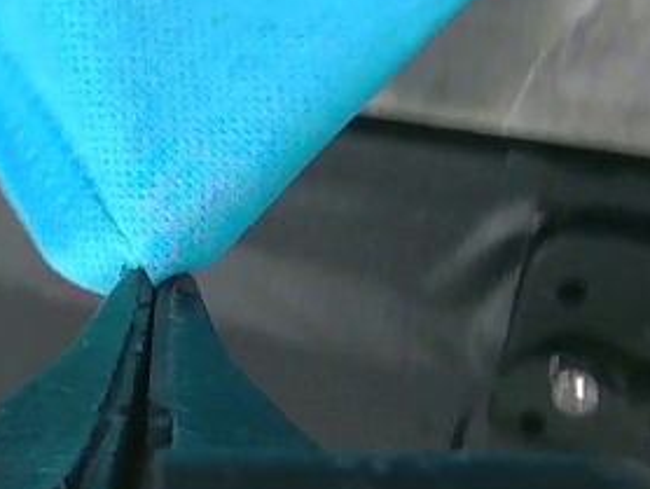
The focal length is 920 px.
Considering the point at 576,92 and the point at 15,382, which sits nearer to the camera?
the point at 576,92

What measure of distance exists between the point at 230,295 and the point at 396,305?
0.137 feet

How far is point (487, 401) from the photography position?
236mm

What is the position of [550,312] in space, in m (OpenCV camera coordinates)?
(0.049, 0.015, 0.214)

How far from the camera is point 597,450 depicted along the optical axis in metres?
0.233

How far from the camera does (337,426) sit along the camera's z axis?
0.831 feet

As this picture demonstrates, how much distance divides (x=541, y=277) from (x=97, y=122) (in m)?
0.103

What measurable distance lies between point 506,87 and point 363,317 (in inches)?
2.71

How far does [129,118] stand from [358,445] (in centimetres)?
12.9

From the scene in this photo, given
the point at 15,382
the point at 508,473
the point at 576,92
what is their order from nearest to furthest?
the point at 508,473
the point at 576,92
the point at 15,382

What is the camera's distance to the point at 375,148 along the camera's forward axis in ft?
0.673

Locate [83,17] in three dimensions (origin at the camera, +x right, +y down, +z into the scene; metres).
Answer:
(-0.045, -0.042, 0.165)

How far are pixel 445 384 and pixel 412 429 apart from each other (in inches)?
0.72

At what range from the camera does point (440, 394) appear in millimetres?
240

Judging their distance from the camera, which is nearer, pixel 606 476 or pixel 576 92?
pixel 606 476

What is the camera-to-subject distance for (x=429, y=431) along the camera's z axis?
248 millimetres

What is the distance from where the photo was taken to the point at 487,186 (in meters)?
0.206

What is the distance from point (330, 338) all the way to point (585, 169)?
75 millimetres

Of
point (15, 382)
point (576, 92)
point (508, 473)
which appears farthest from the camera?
point (15, 382)

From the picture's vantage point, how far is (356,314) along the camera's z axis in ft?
0.758

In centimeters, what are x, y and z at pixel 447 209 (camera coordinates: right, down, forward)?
(2.7, -0.8, 21.0)

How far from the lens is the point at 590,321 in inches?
8.40
